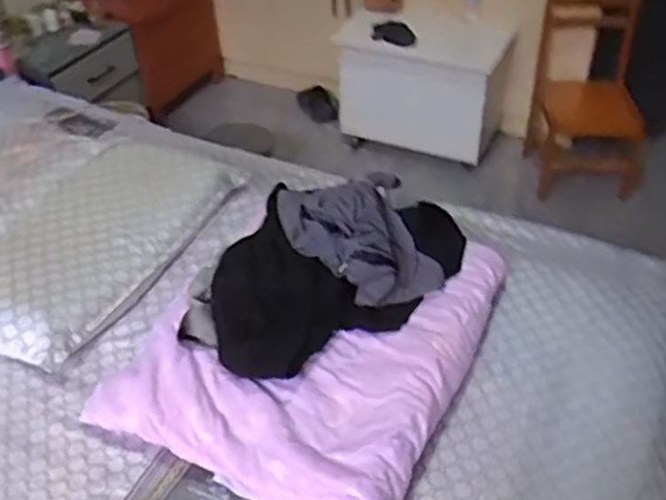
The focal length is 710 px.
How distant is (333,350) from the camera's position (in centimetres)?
131.5

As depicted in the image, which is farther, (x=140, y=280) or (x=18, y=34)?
(x=18, y=34)

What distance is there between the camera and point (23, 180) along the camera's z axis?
173.9 centimetres

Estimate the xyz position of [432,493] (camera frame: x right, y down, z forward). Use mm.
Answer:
(164, 397, 1154)

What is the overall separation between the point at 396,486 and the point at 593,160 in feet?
5.964

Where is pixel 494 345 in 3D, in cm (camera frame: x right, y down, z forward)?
(32.1, 18.9, 139.3)

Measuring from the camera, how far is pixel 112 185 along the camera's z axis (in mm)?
1706

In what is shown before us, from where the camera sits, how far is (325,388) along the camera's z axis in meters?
1.241

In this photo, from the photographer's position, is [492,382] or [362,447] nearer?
[362,447]

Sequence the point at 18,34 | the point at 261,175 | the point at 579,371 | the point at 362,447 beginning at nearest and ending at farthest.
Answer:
the point at 362,447, the point at 579,371, the point at 261,175, the point at 18,34

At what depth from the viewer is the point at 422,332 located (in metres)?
1.316

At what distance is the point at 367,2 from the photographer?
2.633 meters

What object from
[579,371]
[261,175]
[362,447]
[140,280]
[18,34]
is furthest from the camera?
[18,34]

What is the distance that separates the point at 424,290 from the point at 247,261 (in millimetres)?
359

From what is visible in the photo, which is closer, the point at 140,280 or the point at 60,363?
the point at 60,363

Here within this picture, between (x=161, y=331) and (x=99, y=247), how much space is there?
0.331 metres

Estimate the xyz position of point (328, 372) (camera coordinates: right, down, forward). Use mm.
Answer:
(-7, 219, 1271)

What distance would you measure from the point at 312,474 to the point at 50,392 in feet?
1.925

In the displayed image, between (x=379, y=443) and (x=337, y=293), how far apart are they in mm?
363

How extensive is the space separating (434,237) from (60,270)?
2.560 feet

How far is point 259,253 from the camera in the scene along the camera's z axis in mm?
1448

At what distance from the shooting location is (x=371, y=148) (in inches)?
115.79

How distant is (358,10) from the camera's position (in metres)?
2.680
